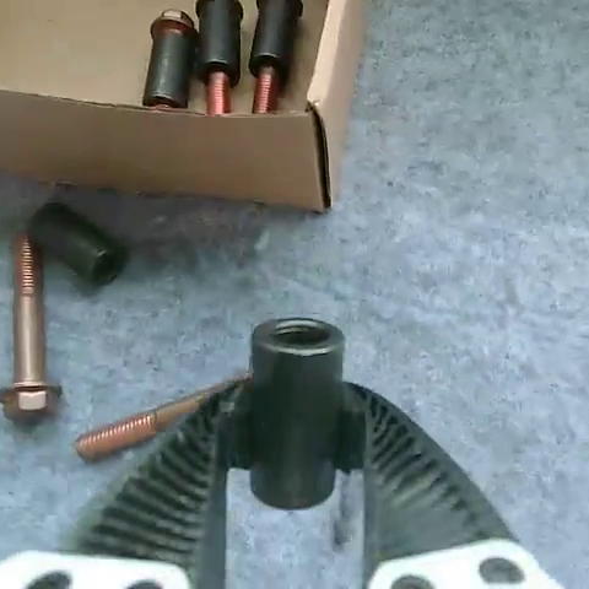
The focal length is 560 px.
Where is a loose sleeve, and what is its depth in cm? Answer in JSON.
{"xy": [76, 243], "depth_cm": 20.6}
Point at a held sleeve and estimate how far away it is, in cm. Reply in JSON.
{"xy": [293, 369], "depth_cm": 10.9}
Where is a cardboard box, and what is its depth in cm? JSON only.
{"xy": [145, 152], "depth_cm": 19.4}
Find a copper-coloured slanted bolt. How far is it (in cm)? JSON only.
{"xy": [145, 425], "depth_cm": 19.2}
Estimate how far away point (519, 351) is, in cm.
20.6
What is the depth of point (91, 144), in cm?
19.3
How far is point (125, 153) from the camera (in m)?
0.197
